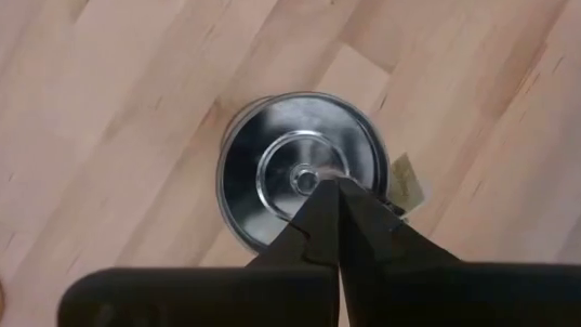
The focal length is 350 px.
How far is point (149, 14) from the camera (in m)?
0.221
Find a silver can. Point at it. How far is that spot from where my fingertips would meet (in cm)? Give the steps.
Where the fingertips would meet: at (336, 193), depth: about 10.9 cm
Silver can: at (301, 138), depth: about 15.0 cm
Forward = object depth - fingertip depth = 15.0 - 10.9 = 4.1 cm
Right of the fingertips: about -1.1 cm
Down from the fingertips: about -1.7 cm
Distance = sqrt(forward^2 + right^2 + down^2) = sqrt(4.1^2 + (-1.1)^2 + (-1.7)^2) = 4.6 cm
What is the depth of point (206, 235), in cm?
24.1
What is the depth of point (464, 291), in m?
0.036
